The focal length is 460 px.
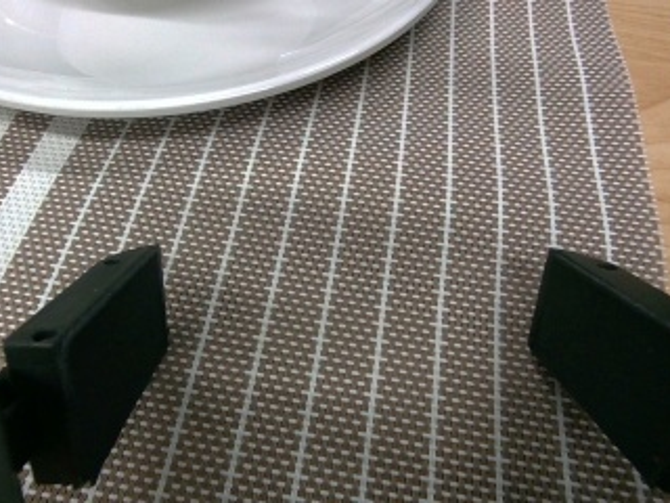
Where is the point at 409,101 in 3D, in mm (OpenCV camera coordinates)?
(21, -44, 134)

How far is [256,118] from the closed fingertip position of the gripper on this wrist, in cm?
5.3

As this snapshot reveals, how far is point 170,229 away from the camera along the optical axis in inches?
4.36

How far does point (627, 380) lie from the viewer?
7.0 cm

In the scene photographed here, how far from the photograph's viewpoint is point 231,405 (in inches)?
3.64

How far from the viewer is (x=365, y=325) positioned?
10.2 cm

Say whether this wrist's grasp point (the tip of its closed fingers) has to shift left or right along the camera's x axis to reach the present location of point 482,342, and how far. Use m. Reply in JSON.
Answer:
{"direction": "right", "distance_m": 0.031}

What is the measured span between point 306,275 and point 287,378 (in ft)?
0.079

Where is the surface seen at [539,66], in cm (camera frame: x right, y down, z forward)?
(6.3, -5.7, 14.4)

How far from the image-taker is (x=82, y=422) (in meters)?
0.060

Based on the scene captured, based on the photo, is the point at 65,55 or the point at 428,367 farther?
the point at 65,55

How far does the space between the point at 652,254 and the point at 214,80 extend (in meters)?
0.119

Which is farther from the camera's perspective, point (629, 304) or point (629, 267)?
point (629, 267)

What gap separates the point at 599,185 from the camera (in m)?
0.124

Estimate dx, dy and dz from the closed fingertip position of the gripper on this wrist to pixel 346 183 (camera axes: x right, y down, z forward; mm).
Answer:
(2, -24, 7)

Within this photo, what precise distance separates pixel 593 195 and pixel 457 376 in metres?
0.062

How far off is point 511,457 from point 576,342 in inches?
1.13

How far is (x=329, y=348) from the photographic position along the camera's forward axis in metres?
0.099

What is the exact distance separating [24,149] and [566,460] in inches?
5.95

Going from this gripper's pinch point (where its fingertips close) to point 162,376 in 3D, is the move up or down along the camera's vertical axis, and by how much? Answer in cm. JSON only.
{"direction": "down", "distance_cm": 2.0}

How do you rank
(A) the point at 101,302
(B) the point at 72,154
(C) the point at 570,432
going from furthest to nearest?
(B) the point at 72,154 → (C) the point at 570,432 → (A) the point at 101,302

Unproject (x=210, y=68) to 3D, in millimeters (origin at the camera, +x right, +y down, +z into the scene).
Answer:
(-37, -54, 131)

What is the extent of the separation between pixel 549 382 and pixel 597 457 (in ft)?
0.052

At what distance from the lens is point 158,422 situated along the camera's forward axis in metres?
0.090

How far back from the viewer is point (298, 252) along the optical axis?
4.32 inches

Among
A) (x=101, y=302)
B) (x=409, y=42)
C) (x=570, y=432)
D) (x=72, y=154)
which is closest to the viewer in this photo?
(x=101, y=302)

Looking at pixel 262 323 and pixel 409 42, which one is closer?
pixel 262 323
